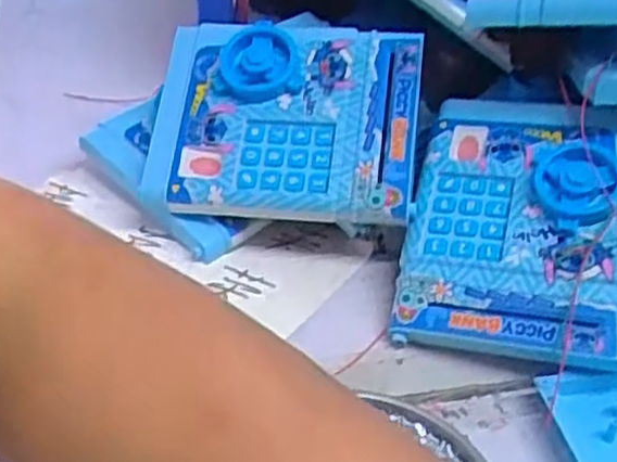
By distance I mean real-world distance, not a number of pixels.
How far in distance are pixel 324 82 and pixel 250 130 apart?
5.3cm

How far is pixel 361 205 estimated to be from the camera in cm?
45.5

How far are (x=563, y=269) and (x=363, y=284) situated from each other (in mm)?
118

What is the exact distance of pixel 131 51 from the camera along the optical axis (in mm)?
791

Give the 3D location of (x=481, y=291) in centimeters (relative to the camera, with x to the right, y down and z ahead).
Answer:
(9.4, 3.3, 43.3)

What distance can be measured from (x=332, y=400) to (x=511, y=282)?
0.223 meters

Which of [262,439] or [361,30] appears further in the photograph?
[361,30]

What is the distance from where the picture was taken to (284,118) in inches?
18.97

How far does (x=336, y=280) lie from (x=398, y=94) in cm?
11.8

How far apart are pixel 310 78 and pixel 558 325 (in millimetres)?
206

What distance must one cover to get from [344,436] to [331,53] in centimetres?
31.6

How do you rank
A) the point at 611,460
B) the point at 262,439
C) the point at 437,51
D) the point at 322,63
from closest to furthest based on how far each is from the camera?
the point at 262,439
the point at 611,460
the point at 322,63
the point at 437,51

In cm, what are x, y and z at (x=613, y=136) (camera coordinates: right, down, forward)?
(17.4, -5.4, 45.2)

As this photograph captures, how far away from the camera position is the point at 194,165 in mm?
484

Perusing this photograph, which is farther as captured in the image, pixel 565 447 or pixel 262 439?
pixel 565 447

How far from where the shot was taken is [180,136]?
0.492 metres

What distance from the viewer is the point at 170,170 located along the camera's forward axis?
0.490 m

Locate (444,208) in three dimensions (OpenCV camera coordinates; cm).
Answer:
(7.9, -1.3, 46.3)

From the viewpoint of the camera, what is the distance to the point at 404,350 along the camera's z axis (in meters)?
0.437

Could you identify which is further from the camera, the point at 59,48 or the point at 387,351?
the point at 59,48

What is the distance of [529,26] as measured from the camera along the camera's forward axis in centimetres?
43.1

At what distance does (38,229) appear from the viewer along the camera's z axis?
24.9 cm

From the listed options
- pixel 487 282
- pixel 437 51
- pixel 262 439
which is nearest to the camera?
pixel 262 439
